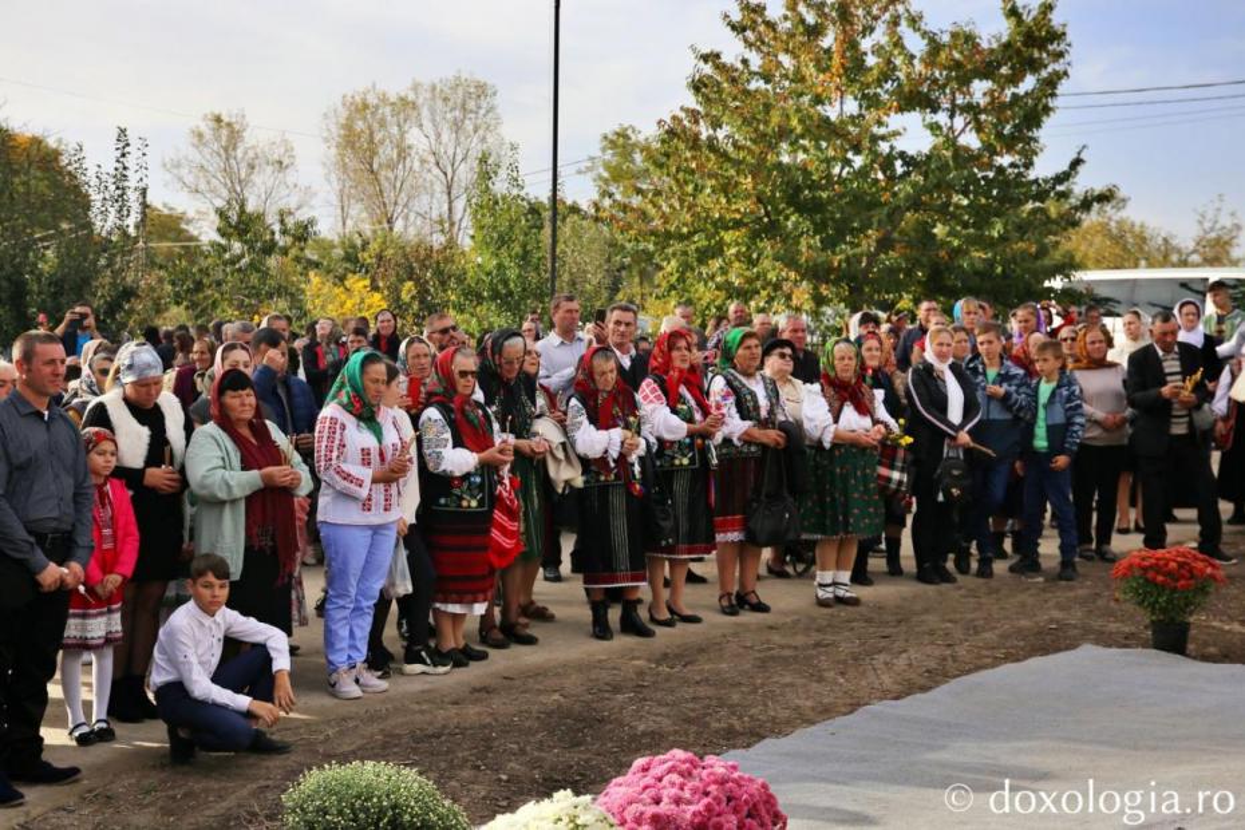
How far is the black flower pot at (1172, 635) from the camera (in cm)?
953.1
